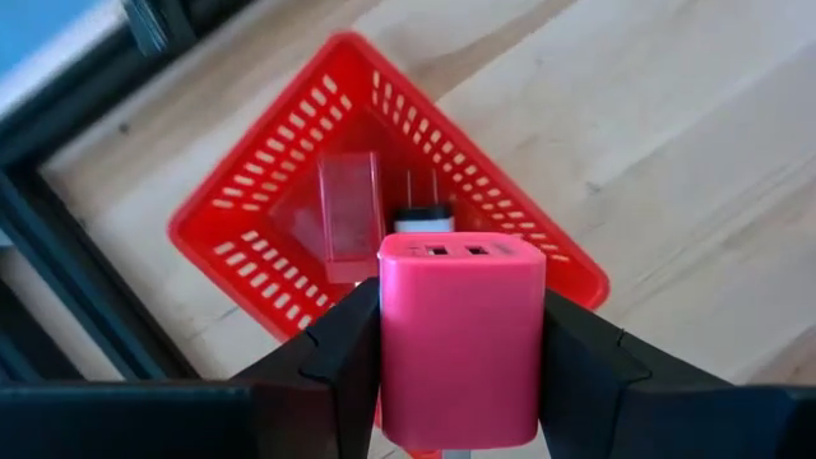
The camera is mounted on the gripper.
1. How far the fingers are from the pink charger block seen at 460,334? Tell me briefly.
About 3.0 cm from the pink charger block seen at 460,334.
